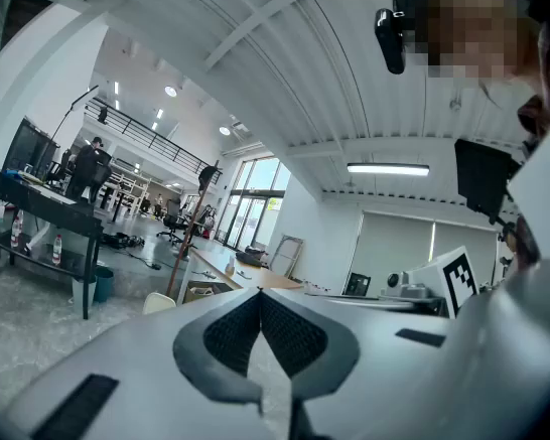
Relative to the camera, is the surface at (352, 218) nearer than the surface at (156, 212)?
Yes.

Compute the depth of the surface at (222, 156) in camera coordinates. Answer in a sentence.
It's 24.1 ft away.

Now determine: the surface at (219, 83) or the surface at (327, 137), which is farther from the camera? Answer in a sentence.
That's the surface at (327, 137).

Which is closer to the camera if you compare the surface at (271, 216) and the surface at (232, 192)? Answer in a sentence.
The nearer one is the surface at (271, 216).

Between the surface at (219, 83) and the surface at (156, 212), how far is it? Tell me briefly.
Looks like 19.0 ft.

